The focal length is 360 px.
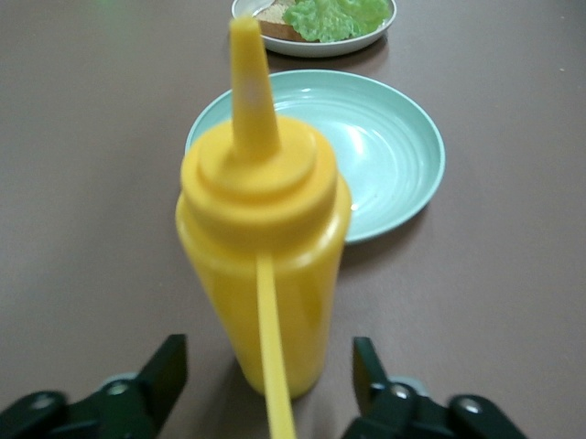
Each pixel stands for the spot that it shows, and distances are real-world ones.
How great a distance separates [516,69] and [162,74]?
388mm

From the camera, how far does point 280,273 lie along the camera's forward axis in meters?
0.08

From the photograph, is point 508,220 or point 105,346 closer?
point 105,346

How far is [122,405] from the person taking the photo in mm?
103

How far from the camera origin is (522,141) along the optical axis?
0.31 meters

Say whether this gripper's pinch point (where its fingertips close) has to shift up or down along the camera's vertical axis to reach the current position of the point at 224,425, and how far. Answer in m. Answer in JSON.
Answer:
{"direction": "down", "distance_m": 0.046}

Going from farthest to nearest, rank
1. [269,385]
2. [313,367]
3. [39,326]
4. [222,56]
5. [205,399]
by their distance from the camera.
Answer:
[222,56], [39,326], [205,399], [313,367], [269,385]

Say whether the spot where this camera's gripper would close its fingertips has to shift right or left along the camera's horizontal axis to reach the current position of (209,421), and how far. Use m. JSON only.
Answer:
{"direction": "left", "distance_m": 0.034}

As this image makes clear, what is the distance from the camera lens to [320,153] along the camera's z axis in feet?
0.28

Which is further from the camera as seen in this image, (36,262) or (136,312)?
(36,262)

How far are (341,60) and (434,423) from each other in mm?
380

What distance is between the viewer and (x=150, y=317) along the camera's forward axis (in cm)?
21.8

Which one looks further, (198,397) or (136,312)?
(136,312)

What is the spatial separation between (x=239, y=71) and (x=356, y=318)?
0.18m

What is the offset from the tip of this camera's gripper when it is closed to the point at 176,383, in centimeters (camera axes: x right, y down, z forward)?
(-3.7, 0.6, -2.2)

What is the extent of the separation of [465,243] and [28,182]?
346mm

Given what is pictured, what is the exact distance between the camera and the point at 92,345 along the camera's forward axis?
20.9 centimetres

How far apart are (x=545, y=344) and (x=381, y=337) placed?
9.6 cm

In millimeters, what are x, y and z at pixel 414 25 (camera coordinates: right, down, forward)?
(152, -250, 448)

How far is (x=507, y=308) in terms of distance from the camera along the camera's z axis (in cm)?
21.9

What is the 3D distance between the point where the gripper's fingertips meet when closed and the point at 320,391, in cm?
4.9

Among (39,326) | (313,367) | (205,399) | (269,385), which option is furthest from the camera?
(39,326)

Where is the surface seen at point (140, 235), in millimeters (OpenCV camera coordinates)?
(-112, 10, 256)

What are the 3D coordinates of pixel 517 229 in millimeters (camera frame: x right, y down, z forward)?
(162, 6, 256)

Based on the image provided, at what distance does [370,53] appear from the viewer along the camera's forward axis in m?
0.41

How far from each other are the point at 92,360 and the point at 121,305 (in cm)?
3.5

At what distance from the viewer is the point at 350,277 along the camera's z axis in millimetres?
233
